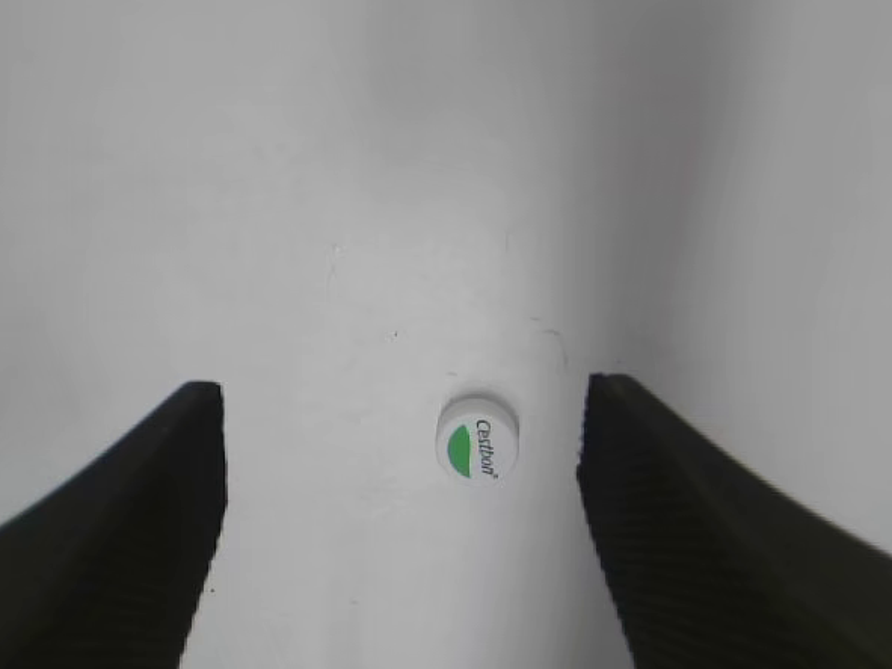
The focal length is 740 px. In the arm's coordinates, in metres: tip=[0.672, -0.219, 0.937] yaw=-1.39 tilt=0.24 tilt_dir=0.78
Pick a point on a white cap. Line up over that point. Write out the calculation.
White cap: at (477, 435)
Where the gripper would land: (454, 251)
Error right in the picture ~ 0.010 m
Error up in the picture ~ -0.069 m
Picture right, in the arm's axes = (cos(yaw), sin(yaw)) = (cos(-1.39), sin(-1.39)) = (0.180, -0.984)
Picture up, in the arm's axes = (-sin(yaw), cos(yaw)) = (0.984, 0.180)
Move = error right * picture right + error up * picture up = 0.010 * (0.180, -0.984) + (-0.069) * (0.984, 0.180) = (-0.066, -0.022) m
Goal = tip + move = (0.672, -0.219) + (-0.066, -0.022) = (0.606, -0.241) m
Distance to move = sqrt((-0.066)**2 + (-0.022)**2) = 0.070 m
Lined up before the move (within 0.02 m)? 0.070 >= 0.02, so no
